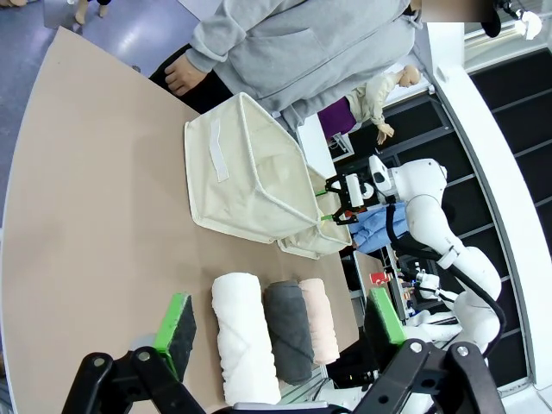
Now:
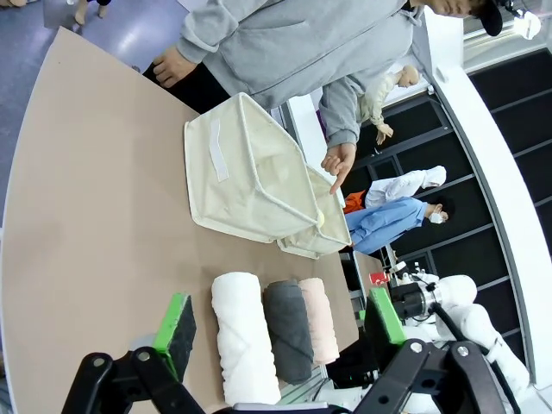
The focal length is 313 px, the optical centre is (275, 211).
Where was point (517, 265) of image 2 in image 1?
[517, 264]
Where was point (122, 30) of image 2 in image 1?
[122, 30]
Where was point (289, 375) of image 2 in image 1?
[289, 375]
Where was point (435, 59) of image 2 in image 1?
[436, 58]
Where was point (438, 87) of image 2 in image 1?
[439, 87]
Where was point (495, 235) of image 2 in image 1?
[495, 234]
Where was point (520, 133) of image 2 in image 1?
[521, 132]
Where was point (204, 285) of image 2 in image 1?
[205, 285]
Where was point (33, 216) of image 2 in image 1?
[32, 217]
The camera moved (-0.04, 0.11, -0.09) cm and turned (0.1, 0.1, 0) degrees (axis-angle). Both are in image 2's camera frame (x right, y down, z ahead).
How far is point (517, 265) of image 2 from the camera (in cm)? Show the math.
In image 1: (517, 264)
Lens distortion: too large to triangulate
Estimated depth ≈ 307.4 cm
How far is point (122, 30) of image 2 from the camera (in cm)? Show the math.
In image 1: (122, 30)
Lens distortion: too large to triangulate
Estimated depth ≈ 157.1 cm
